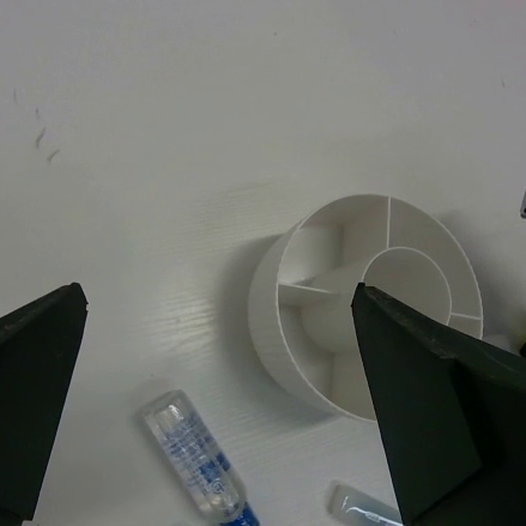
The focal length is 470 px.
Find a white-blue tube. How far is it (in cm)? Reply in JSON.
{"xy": [195, 460], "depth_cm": 31.8}
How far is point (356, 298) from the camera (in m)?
0.149
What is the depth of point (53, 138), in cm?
36.7
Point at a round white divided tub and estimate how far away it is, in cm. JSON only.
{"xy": [271, 312], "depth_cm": 29.1}
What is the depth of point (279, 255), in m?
0.300
